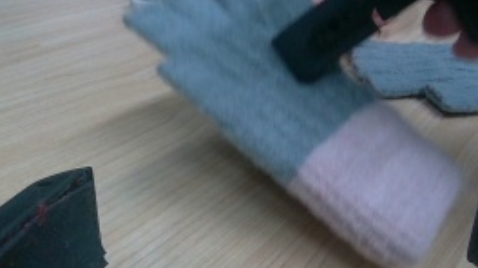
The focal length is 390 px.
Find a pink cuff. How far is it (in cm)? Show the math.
Location: (377, 183)
Edge pixels: (326, 140), (438, 232)
Size in pixels = √((438 - 326)² + (232 - 140)²) = 145 px
Actual size ≈ 5.5 cm
Depth = focal length × actual size / size in pixels = 390 × 5.5 / 145 = 14.8 cm
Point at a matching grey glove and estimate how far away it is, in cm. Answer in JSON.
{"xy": [451, 82], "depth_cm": 26.9}
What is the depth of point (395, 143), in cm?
16.7
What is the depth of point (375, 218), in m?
0.144
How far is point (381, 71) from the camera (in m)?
0.282
